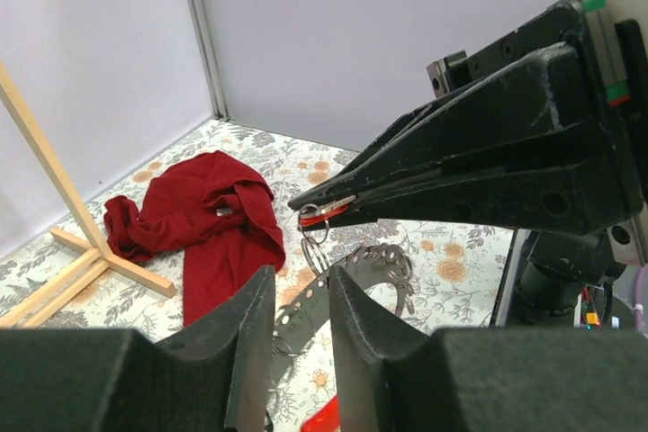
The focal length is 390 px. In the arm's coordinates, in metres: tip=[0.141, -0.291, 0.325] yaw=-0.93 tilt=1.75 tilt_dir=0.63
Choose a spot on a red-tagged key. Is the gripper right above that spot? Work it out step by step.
Red-tagged key: at (331, 211)
Going straight down, the gripper lands: below the image
Offset right in the image ~ 0.013 m
Offset up in the image ~ 0.025 m
Image right, in the arm's axes = (cos(yaw), sin(yaw)) = (cos(-0.93), sin(-0.93)) = (0.598, -0.802)
Image up, in the arm's axes = (-sin(yaw), cos(yaw)) = (0.802, 0.598)
Move = offset right * image right + offset up * image up = 0.013 * (0.598, -0.802) + 0.025 * (0.802, 0.598) = (0.028, 0.005) m
Target = tip + move = (0.141, -0.291) + (0.028, 0.005) = (0.169, -0.286) m
Distance to move = sqrt(0.028**2 + 0.005**2) = 0.028 m
Lined up (within 0.02 m)? 0.028 >= 0.02, so no
